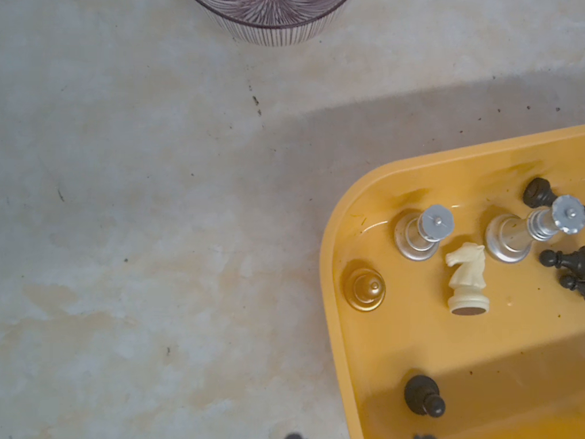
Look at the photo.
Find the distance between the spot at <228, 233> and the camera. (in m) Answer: Maybe 0.243 m.
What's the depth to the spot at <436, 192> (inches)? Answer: Around 8.7 in.
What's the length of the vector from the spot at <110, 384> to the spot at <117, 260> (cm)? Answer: My estimate is 6.4 cm.
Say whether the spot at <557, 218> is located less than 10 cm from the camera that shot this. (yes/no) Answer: no
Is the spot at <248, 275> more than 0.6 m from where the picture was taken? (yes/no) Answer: no
